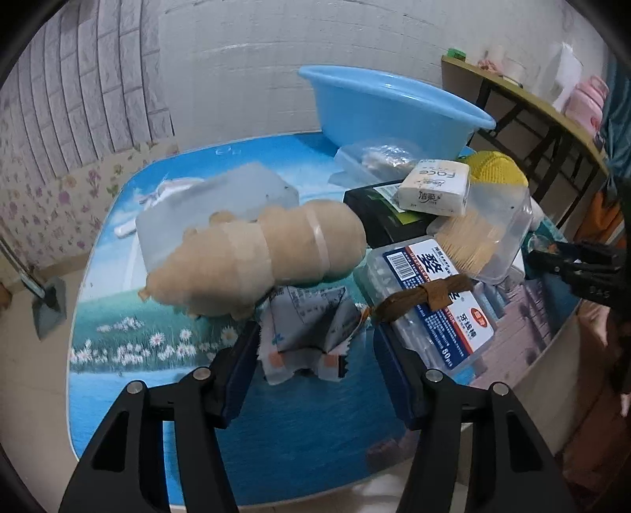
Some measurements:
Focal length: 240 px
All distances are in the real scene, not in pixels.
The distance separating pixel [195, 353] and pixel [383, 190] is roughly 17.3 cm.
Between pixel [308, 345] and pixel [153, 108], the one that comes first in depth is pixel [308, 345].
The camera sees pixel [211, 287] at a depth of 10.0 cm.
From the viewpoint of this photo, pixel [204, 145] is 62.5 cm away.
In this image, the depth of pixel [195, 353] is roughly 11.6 cm.
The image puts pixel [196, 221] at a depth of 13.9 cm.
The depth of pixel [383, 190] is 17.9 cm.
